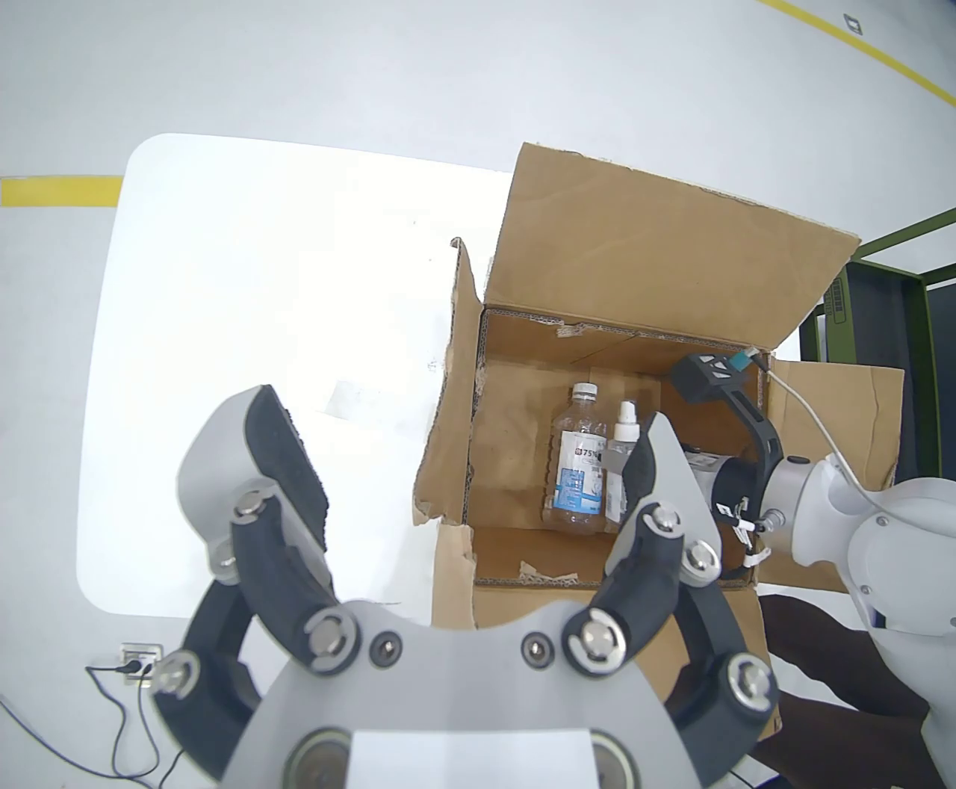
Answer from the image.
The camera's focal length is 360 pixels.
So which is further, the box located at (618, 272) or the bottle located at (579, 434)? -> The bottle is further away.
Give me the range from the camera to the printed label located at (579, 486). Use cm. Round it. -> About 41 cm from the camera.
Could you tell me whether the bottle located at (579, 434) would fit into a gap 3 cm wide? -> No.
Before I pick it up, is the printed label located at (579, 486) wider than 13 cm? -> No.
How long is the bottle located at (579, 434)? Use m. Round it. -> Approximately 0.18 m.
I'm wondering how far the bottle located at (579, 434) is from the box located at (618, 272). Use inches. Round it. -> Around 8 in, point to point.
